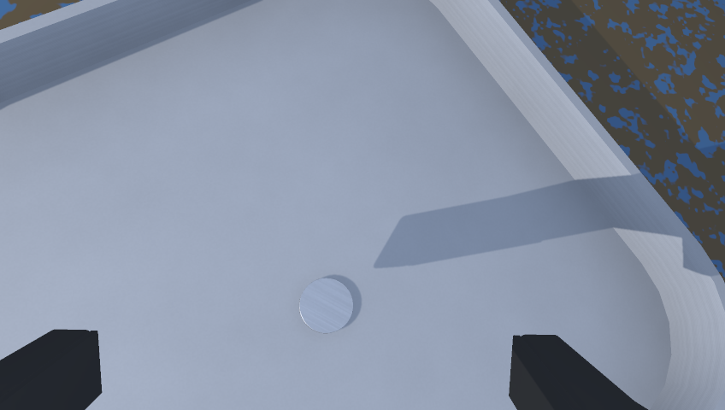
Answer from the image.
[request] How far off is the tray located at (x=347, y=178) from whoever took this picture?
[reply] 19.1 centimetres
[request] How far is the coin located at (x=326, y=305) from me, looking through this camera?
[reply] 17.2 centimetres
[request] Which one is more in the foreground, the point at (x=237, y=312) or the point at (x=617, y=299)?
[reply] the point at (x=237, y=312)
[request] What's the depth of the point at (x=103, y=248) in this frame?
[reply] 16.4 centimetres
[request] Which object has the greater depth, the point at (x=570, y=152) or the point at (x=442, y=387)?
[reply] the point at (x=570, y=152)
